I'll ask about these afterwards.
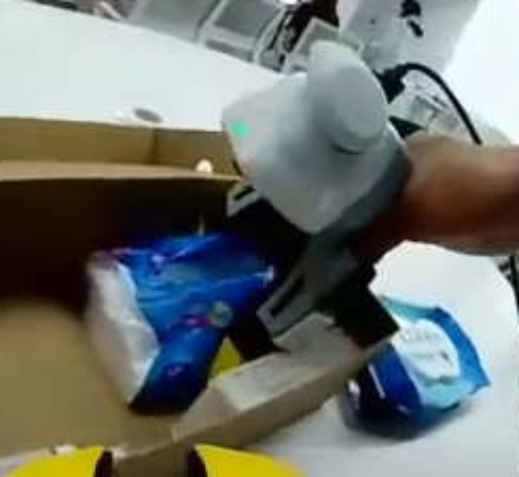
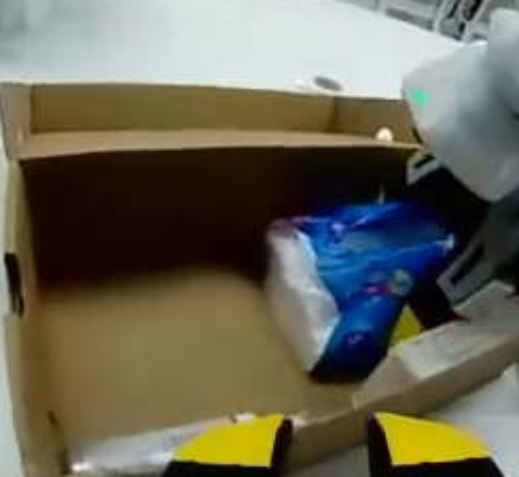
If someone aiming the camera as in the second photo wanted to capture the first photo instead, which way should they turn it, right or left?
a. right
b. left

a.

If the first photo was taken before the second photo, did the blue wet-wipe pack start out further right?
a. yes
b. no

b.

